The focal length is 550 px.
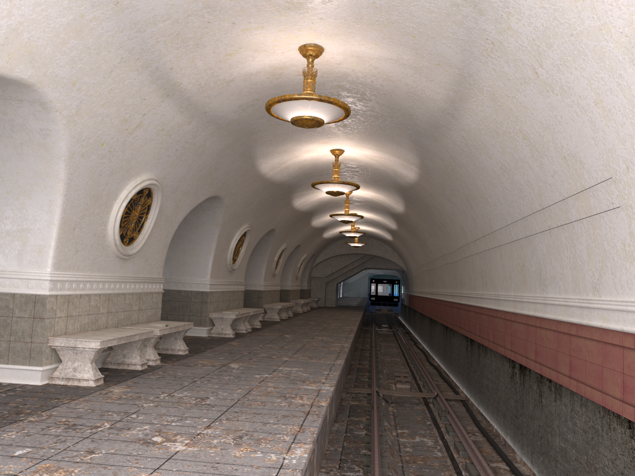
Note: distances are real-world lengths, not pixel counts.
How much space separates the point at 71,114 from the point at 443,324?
40.2 feet

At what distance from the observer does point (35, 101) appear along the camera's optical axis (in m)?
5.16

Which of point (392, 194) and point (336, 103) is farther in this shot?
point (392, 194)

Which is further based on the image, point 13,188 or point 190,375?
point 190,375

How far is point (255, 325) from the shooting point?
14.9 meters

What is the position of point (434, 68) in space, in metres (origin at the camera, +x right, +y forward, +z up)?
(1.29, 6.06, 1.87)

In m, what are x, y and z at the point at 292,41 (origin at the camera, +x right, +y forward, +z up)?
(-0.29, 6.31, 2.26)

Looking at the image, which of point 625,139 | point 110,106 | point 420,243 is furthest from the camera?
point 420,243

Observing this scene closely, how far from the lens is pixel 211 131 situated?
8177 millimetres

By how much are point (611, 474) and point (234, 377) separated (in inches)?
169

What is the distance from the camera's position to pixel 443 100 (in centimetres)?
675

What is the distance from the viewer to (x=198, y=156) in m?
8.58

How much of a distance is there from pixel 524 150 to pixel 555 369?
7.93 feet

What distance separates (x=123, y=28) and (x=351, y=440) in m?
6.17

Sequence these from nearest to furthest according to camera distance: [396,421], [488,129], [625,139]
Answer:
[625,139], [488,129], [396,421]

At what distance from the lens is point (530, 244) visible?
22.6ft

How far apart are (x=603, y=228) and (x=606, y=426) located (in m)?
1.79

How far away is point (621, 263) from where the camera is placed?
14.6ft

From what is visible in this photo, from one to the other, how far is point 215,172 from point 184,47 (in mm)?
3912

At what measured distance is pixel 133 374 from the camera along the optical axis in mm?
6910

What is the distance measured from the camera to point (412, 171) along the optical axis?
36.5ft

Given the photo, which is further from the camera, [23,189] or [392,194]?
[392,194]

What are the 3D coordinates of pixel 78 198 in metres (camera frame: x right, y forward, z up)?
(-2.75, 6.33, 0.46)
